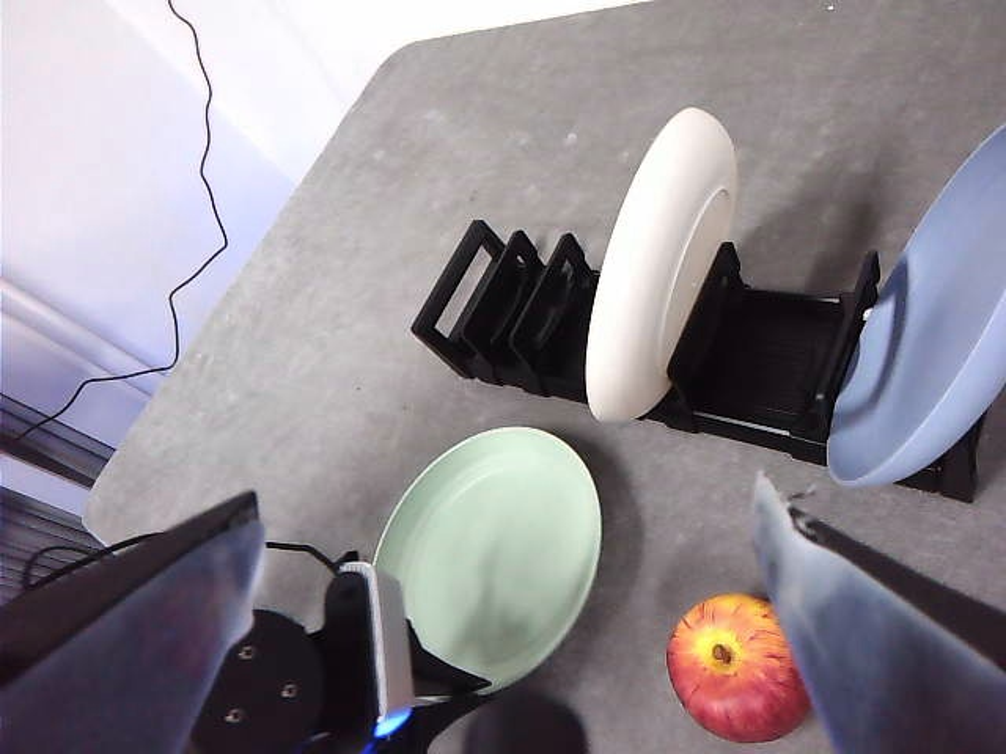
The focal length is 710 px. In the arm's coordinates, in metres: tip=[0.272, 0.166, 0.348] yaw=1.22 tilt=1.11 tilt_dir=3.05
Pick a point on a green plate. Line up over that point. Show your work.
Green plate: at (491, 550)
Going straight down, the gripper lands: below the image
Offset right in the image ≈ -0.182 m
Offset up in the image ≈ 0.166 m
Image right, in the arm's axes = (cos(yaw), sin(yaw)) = (cos(1.22), sin(1.22)) = (0.344, 0.939)
Image up, in the arm's axes = (-sin(yaw), cos(yaw)) = (-0.939, 0.344)
Move = offset right · image right + offset up · image up = -0.182 · (0.344, 0.939) + 0.166 · (-0.939, 0.344) = (-0.218, -0.114) m
Goal = tip + move = (0.272, 0.166) + (-0.218, -0.114) = (0.054, 0.052) m
Distance to move = √((-0.218)² + (-0.114)²) = 0.246 m
Already lined up (within 0.02 m)? 0.246 ≥ 0.02, so no
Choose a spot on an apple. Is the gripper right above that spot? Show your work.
Apple: at (737, 685)
Going straight down, the gripper lands: below the image
Offset right in the image ≈ -0.009 m
Offset up in the image ≈ 0.037 m
Image right, in the arm's axes = (cos(yaw), sin(yaw)) = (cos(1.22), sin(1.22)) = (0.344, 0.939)
Image up, in the arm's axes = (-sin(yaw), cos(yaw)) = (-0.939, 0.344)
Move = offset right · image right + offset up · image up = -0.009 · (0.344, 0.939) + 0.037 · (-0.939, 0.344) = (-0.038, 0.004) m
Goal = tip + move = (0.272, 0.166) + (-0.038, 0.004) = (0.234, 0.170) m
Distance to move = √((-0.038)² + 0.004²) = 0.038 m
Lined up (within 0.02 m)? 0.038 ≥ 0.02, so no
